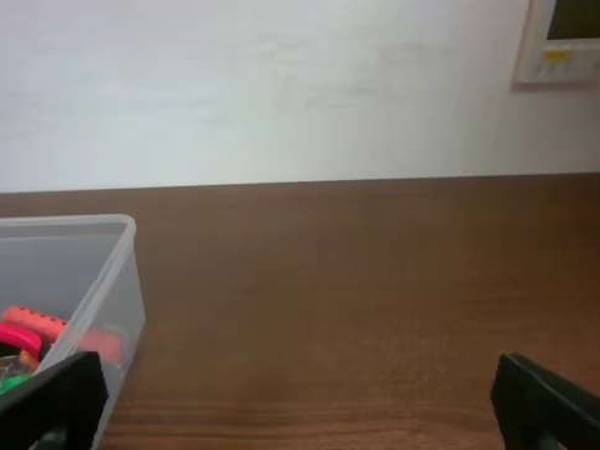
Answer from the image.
Question: I'm trying to figure out if point (350, 223) or point (219, 396) is closer to the camera. Which?
Answer: point (219, 396)

Question: Is point (289, 63) less than 100 cm from the camera? (yes/no)
Answer: yes

Question: Can you tell how far point (100, 371) is from the camera in centimeters? Round it.
Answer: about 9 cm

Question: Would you say point (323, 150) or point (415, 375) is farther from the camera?
Answer: point (323, 150)

Question: What depth would a depth sensor at the camera report for point (383, 125) in centimeters? Round it.
Answer: about 60 cm

